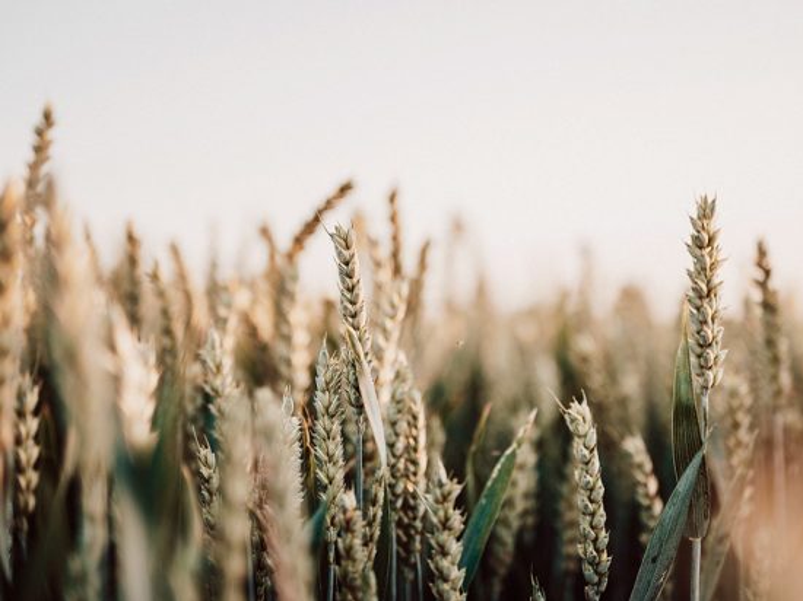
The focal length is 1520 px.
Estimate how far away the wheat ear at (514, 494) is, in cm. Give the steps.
Opposite edges: (536, 410), (490, 600)
True size ≈ 11.6 cm
Size in the image = sqrt((536 - 490)^2 + (600 - 410)^2) = 195 px
Depth = focal length * true size / size in the image = 1520 * 11.6 / 195 = 90.4 cm
